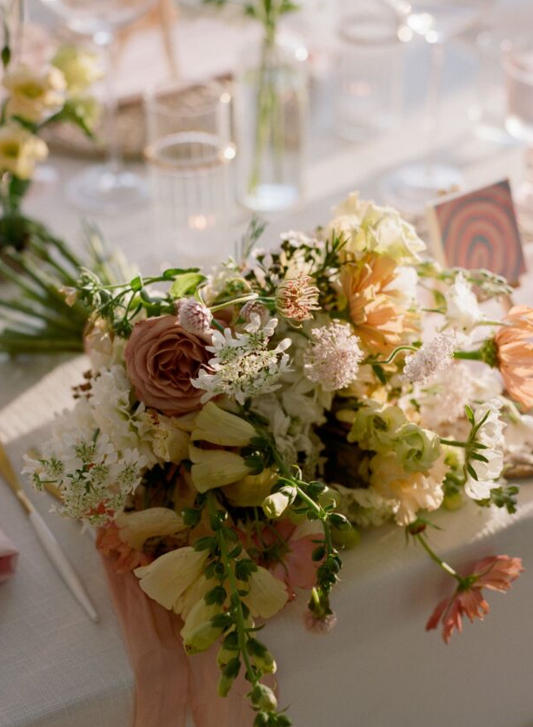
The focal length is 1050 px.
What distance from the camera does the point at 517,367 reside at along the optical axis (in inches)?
32.2

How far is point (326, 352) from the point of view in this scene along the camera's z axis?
0.74 meters

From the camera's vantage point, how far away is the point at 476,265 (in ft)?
3.38

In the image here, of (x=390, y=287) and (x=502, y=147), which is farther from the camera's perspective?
(x=502, y=147)

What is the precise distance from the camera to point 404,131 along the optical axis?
59.3 inches

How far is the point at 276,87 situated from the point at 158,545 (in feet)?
2.30

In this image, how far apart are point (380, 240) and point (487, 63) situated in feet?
2.59

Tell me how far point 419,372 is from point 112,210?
0.71m

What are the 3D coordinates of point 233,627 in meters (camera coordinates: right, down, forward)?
(-0.02, 0.19, 0.75)

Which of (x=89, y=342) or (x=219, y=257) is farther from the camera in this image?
(x=219, y=257)

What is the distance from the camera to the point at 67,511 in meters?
0.75

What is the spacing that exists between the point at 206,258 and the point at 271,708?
0.70 meters

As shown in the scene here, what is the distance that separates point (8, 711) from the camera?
75cm

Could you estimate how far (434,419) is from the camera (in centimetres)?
91

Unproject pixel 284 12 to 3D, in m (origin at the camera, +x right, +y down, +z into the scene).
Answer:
(0.02, -0.43, 1.28)

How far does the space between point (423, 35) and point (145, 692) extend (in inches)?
35.1

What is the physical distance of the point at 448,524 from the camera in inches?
35.4

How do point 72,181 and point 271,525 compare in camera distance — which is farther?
point 72,181

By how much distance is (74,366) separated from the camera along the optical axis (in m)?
1.09

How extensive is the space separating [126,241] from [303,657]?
633mm

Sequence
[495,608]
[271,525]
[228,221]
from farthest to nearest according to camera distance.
[228,221] > [495,608] > [271,525]

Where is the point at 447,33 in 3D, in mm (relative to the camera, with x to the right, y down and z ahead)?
(226, -413, 1308)

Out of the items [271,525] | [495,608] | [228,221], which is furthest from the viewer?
[228,221]
